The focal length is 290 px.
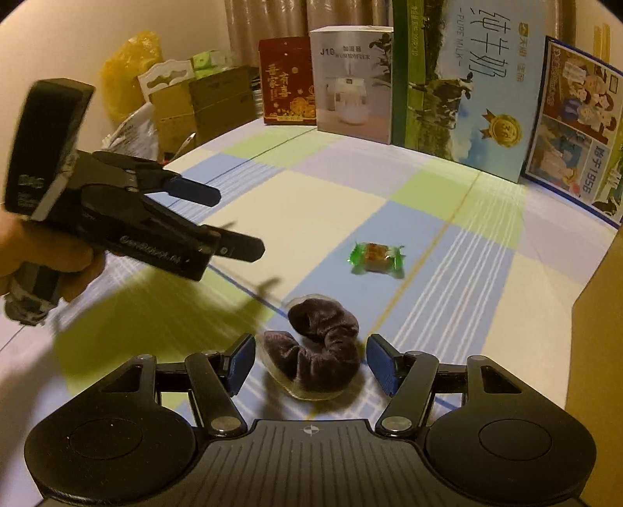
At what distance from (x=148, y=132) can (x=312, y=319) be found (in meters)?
1.125

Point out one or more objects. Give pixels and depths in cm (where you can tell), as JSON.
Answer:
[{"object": "green wrapper", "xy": [376, 257], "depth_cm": 22.6}, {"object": "dark brown velvet scrunchie", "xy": [317, 345]}]

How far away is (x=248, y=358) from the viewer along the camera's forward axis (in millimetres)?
119

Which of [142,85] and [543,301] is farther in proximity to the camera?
[142,85]

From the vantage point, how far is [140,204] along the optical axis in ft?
0.484

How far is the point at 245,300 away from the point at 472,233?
225mm

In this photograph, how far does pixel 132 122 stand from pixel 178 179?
929mm

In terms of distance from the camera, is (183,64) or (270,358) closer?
(270,358)

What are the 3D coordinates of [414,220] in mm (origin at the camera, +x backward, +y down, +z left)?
(-278, -49, -106)

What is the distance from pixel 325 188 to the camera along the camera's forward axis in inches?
12.97

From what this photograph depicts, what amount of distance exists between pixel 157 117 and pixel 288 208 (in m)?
1.072

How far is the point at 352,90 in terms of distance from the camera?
0.382 metres

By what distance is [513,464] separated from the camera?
36mm

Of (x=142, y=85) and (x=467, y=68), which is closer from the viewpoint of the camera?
(x=467, y=68)

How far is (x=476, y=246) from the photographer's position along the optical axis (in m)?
0.245

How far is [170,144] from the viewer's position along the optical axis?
103.5 cm

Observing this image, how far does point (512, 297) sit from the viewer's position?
20.1 centimetres

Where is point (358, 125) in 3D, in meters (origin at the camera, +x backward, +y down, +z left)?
(-0.420, -0.228, -0.078)
